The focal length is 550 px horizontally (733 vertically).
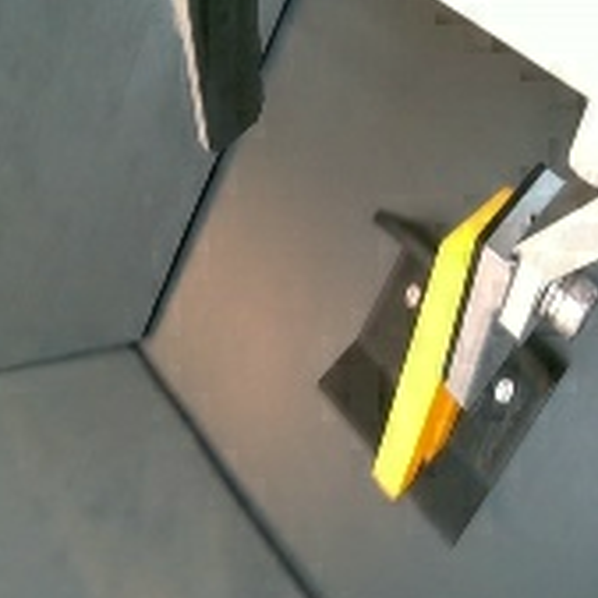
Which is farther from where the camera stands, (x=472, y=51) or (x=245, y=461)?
(x=245, y=461)

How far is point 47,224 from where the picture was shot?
1.538ft

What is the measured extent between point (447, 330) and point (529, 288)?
15.4 centimetres

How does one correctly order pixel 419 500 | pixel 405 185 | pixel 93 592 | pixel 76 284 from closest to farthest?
pixel 419 500
pixel 405 185
pixel 93 592
pixel 76 284

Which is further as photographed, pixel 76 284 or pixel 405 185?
pixel 76 284

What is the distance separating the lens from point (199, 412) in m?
0.49

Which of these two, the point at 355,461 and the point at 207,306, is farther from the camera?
the point at 207,306

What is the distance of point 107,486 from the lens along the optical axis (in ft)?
1.51

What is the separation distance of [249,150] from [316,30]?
88mm

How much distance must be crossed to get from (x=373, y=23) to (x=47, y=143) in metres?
0.26

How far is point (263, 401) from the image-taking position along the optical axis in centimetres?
45.1

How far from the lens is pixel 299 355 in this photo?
43.3cm

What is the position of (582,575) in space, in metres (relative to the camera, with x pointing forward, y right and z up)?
(0.331, 0.176, -0.129)

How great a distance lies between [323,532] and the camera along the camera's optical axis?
42.4 cm

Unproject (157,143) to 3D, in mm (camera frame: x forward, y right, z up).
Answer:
(452, -114, 94)

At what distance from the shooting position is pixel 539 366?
0.920 feet

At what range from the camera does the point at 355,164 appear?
0.41 m

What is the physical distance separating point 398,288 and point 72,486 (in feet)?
0.98

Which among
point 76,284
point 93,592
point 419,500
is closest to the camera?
point 419,500

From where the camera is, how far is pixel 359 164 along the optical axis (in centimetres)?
40.5

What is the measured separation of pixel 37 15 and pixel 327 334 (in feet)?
0.91

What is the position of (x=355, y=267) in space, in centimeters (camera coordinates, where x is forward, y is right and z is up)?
(40.7, 4.2, 1.7)

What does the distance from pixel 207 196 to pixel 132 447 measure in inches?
6.89
